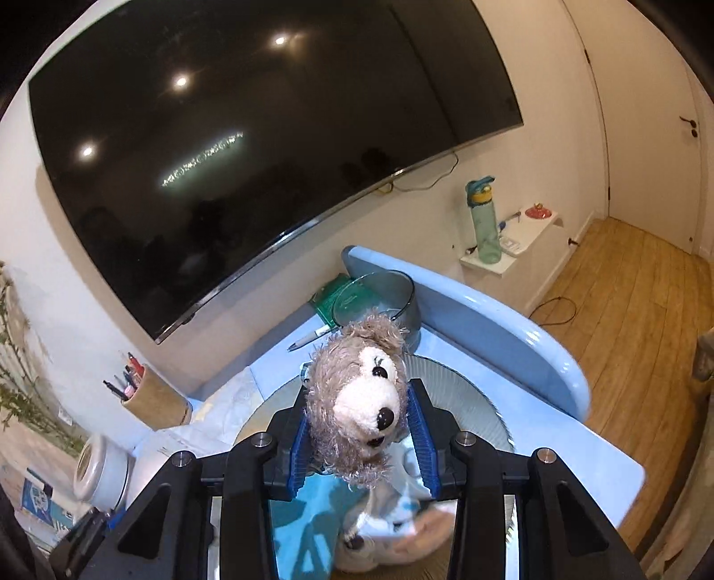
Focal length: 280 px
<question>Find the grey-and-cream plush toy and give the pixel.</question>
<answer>[357, 402]</answer>
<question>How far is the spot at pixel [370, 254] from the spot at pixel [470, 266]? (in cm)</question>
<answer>Roughly 40.4cm.</answer>
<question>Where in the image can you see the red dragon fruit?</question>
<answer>Not in this picture.</answer>
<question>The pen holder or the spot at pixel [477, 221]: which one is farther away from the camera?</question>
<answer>The spot at pixel [477, 221].</answer>
